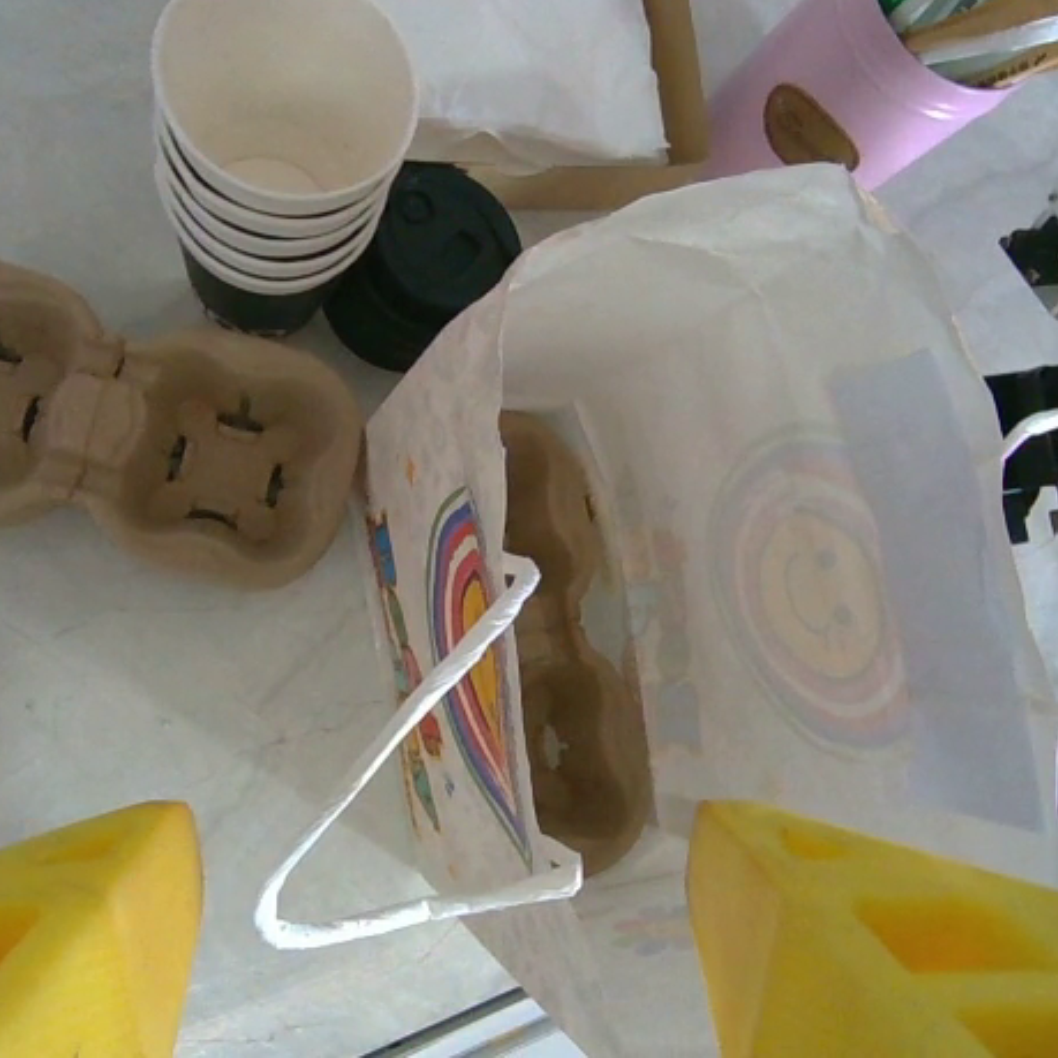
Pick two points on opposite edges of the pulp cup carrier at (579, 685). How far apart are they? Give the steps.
Real size ≈ 21.0 cm
Edge pixels: (544, 424), (604, 870)
Size in pixels = √((604 - 544)² + (870 - 424)²) = 450 px
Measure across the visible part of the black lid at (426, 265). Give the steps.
Real size ≈ 10.0 cm
Edge pixels: (369, 361), (476, 183)
Size in pixels = √((476 - 369)² + (361 - 183)²) = 208 px
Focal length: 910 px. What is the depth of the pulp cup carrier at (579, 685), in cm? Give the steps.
Depth = focal length × real size / size in pixels = 910 × 21.0 / 450 = 42.5 cm
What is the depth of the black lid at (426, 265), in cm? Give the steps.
Depth = focal length × real size / size in pixels = 910 × 10.0 / 208 = 43.8 cm
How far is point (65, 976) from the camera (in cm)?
6.2
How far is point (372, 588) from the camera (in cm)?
45.5
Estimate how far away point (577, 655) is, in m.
0.42
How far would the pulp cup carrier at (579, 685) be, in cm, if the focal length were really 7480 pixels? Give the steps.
Depth = focal length × real size / size in pixels = 7480 × 21.0 / 450 = 349.1 cm
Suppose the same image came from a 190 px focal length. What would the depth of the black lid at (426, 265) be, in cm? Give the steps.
Depth = focal length × real size / size in pixels = 190 × 10.0 / 208 = 9.1 cm
